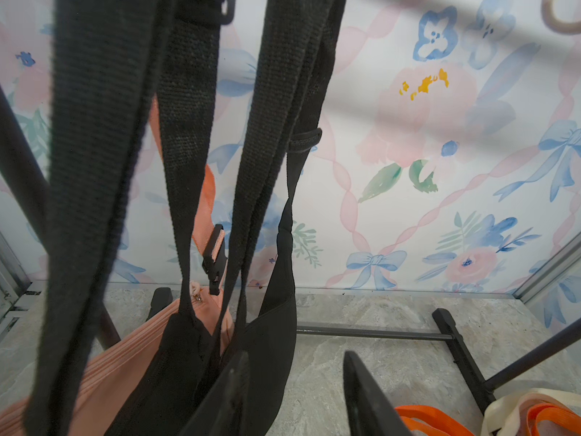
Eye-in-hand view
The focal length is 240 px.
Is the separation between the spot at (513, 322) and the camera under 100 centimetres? Yep
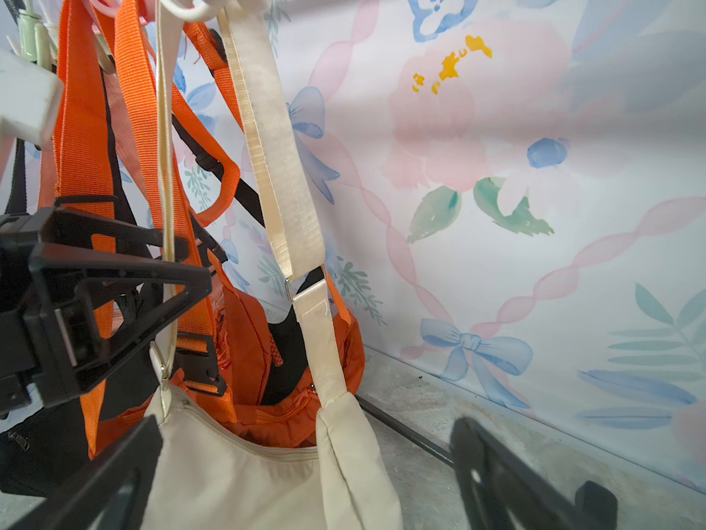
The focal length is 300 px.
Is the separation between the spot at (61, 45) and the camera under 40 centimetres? Yep
